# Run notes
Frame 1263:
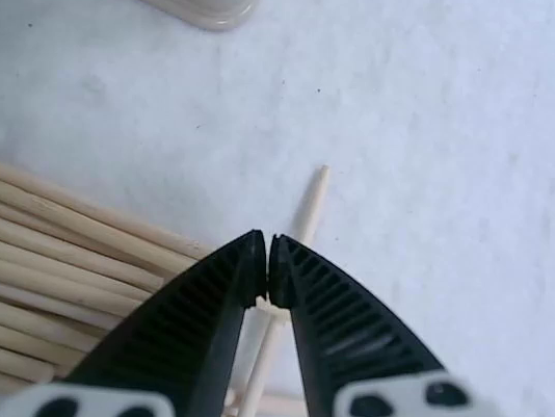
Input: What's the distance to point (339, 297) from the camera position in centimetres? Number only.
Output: 10.5
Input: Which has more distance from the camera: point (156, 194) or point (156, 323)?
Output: point (156, 194)
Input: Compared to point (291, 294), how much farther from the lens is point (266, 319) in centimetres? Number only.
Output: 5.1
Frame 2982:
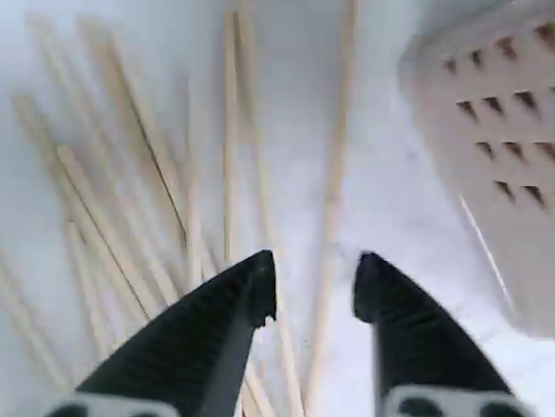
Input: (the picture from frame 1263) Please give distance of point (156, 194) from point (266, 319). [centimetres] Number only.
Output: 5.8
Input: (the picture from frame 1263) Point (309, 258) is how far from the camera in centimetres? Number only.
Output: 12.3
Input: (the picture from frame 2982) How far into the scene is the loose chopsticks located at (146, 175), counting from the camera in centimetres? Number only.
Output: 17.6
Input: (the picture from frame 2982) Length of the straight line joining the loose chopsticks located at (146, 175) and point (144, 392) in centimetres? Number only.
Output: 10.4
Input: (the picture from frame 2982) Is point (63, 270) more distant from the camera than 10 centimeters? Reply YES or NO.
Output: YES
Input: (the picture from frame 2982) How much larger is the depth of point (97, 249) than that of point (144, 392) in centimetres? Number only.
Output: 9.5
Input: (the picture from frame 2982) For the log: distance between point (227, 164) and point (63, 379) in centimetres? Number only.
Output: 10.6
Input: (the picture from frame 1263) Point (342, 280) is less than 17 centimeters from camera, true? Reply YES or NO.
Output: YES
